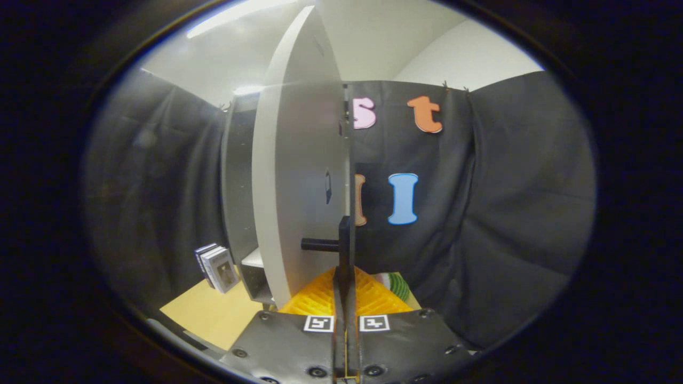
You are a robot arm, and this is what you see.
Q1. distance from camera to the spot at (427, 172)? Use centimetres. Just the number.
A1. 84.5

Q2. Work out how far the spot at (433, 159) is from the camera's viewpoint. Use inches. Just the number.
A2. 32.7

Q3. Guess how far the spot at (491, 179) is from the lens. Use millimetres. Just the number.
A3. 670

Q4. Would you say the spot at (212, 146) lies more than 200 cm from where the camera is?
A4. No.

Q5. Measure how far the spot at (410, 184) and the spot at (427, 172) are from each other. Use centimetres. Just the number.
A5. 12.7

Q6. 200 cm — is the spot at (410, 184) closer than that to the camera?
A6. Yes.

